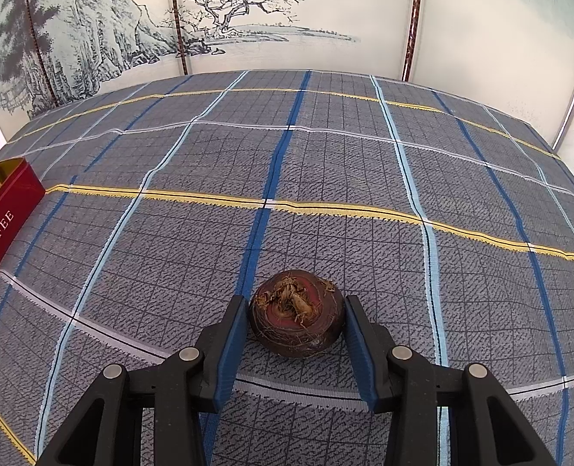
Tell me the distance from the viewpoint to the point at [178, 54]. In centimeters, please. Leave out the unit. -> 47.5
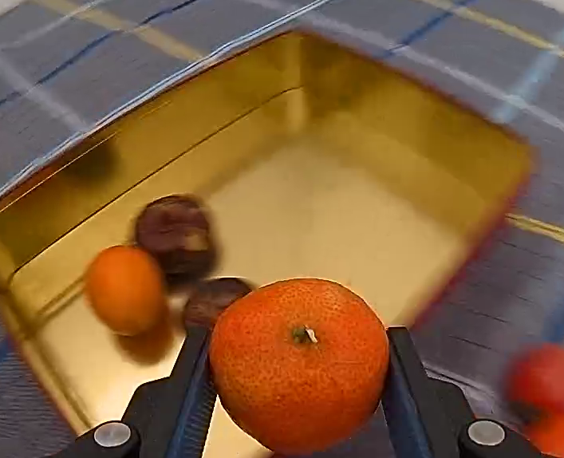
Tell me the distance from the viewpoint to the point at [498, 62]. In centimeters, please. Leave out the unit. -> 35.5
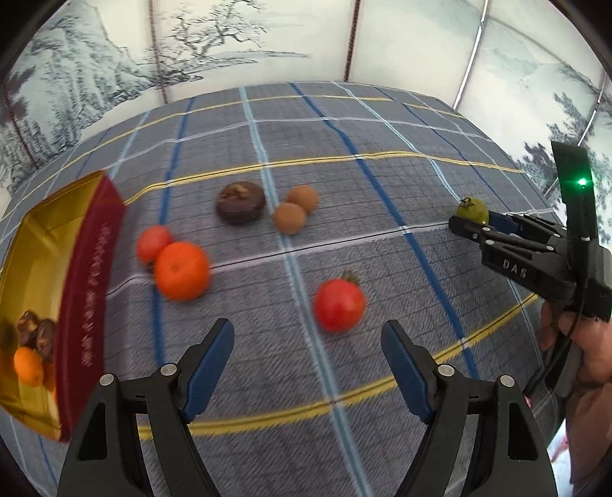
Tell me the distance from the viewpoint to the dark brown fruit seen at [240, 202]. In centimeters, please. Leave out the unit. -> 16.9
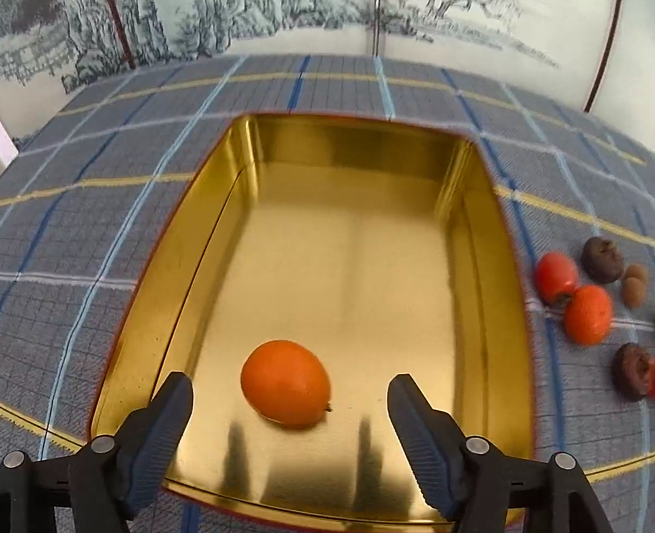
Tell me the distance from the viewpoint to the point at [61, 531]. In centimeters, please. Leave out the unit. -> 9.1
